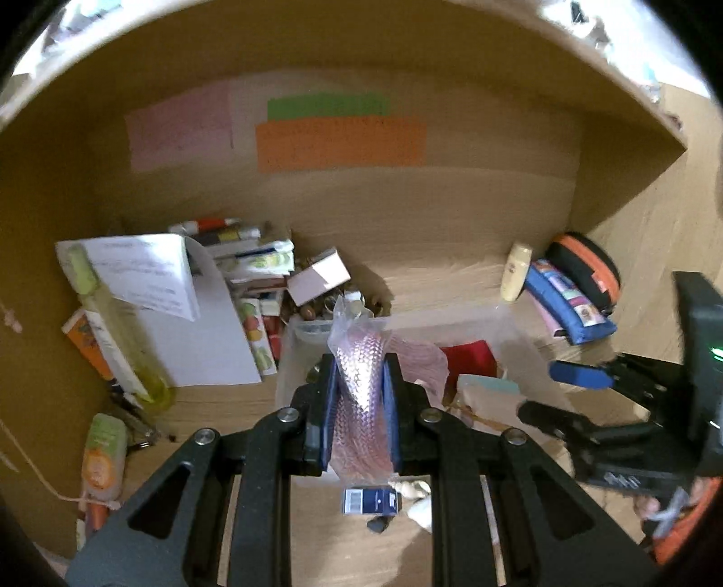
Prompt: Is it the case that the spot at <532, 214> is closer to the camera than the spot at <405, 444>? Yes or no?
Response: No

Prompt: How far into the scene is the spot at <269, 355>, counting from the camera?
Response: 30.4 cm

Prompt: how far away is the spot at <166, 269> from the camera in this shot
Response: 16.4 cm

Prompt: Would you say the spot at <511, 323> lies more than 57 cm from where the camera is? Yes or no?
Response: No

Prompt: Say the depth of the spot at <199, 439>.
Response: 6.0 cm

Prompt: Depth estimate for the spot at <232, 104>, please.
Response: 24.0 cm

